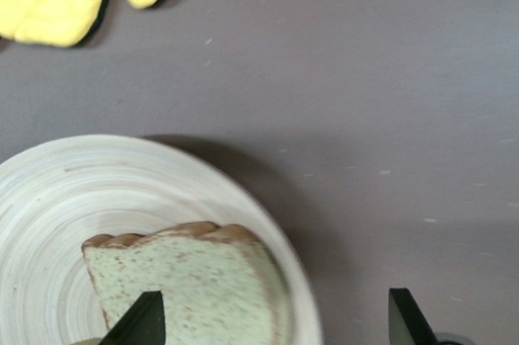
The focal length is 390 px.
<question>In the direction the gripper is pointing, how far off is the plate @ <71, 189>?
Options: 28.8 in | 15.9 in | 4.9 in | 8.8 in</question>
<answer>4.9 in</answer>
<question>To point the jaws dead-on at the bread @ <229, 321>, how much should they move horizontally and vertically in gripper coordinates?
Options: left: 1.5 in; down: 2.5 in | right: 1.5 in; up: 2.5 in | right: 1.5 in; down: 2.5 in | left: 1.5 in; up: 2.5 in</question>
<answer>left: 1.5 in; down: 2.5 in</answer>
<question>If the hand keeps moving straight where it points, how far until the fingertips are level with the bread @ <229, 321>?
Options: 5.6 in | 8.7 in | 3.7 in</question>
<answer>3.7 in</answer>
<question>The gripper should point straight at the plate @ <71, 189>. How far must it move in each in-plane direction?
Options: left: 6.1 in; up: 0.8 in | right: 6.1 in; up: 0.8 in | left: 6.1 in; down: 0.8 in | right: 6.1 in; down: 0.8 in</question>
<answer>left: 6.1 in; up: 0.8 in</answer>
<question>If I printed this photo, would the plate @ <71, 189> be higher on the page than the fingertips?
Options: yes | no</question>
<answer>yes</answer>
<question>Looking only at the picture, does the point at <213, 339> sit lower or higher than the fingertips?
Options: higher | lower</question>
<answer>lower</answer>
